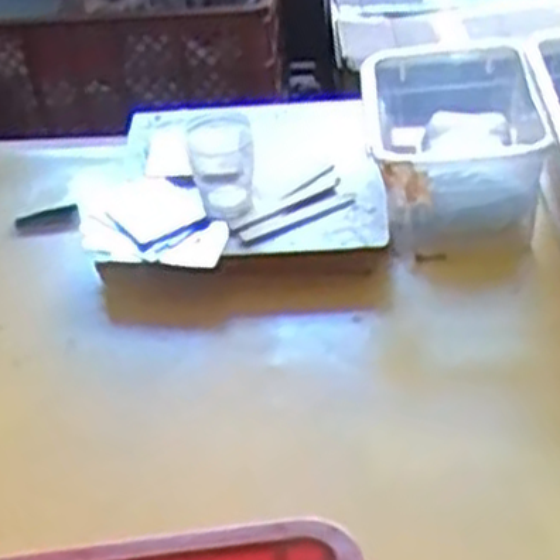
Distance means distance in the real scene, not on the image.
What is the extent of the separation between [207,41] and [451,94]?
0.558 metres

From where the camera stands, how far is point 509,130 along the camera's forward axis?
1.089 meters

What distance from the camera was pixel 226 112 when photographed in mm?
1110

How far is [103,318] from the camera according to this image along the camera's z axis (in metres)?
0.971

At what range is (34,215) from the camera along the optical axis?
1.120m

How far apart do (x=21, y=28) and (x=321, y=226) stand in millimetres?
773

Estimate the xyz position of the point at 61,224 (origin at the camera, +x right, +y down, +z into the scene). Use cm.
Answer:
(-23.4, -5.8, 110.3)

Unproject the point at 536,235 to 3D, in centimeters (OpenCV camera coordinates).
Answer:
(24.8, -4.2, 97.3)

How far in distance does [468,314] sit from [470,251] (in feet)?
0.314

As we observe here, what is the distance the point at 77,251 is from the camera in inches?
40.27

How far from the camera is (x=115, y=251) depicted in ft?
3.287

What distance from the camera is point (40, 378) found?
91.2 cm

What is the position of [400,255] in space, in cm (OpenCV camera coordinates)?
(12.1, -2.4, 101.0)

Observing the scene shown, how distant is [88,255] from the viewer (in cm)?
100.0

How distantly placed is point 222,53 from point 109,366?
2.610ft

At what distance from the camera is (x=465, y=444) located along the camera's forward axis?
2.635 feet

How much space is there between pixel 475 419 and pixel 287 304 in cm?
23.5

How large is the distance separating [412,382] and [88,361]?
29.7 cm
